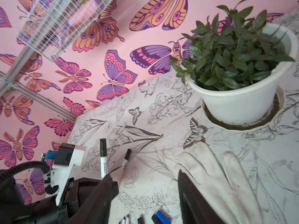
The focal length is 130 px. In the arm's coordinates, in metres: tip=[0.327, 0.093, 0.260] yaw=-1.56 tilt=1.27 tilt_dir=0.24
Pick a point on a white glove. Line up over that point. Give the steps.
White glove: pixel (222, 186)
Going straight down, the gripper lands at: (218, 212)
Error right in the picture: about 0.022 m
Error up in the picture: about 0.039 m
Picture right, in the arm's axes = (cos(yaw), sin(yaw)) = (cos(-1.56), sin(-1.56)) = (0.011, -1.000)
Picture up, in the arm's axes = (-sin(yaw), cos(yaw)) = (1.000, 0.011)
Move = error right * picture right + error up * picture up = 0.022 * (0.011, -1.000) + 0.039 * (1.000, 0.011) = (0.039, -0.022) m
Target = tip + move = (0.327, 0.093) + (0.039, -0.022) = (0.366, 0.071) m
Length of the move = sqrt(0.039^2 + (-0.022)^2) = 0.045 m
Already lined up (within 0.02 m)? 0.045 >= 0.02, so no
